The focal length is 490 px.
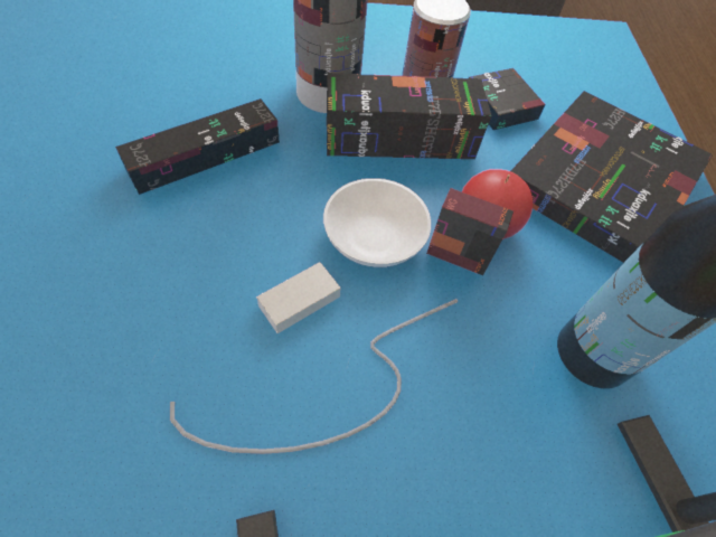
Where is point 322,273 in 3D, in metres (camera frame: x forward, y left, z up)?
(0.499, 0.036, -0.005)

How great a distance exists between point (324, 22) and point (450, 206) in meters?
0.264

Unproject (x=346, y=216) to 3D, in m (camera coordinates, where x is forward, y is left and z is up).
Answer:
(0.557, 0.013, 0.059)

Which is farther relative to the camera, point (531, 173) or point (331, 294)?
point (531, 173)

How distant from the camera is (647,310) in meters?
0.370

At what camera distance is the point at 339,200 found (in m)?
0.551

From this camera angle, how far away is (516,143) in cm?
65.5

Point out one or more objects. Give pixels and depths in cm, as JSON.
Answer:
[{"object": "can", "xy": [435, 37], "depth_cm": 62.3}, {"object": "box", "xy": [198, 145], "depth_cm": 55.7}]

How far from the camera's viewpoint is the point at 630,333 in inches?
15.54

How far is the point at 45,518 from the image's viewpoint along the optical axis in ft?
1.253

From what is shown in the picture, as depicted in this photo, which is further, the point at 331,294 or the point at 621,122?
the point at 621,122

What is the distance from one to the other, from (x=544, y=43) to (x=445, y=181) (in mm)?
368

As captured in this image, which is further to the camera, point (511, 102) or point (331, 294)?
point (511, 102)

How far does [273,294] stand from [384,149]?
246mm

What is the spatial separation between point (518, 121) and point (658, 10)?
227.5cm

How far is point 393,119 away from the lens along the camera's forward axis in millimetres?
571

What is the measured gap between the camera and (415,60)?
0.661 m

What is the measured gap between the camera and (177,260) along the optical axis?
51.8 centimetres
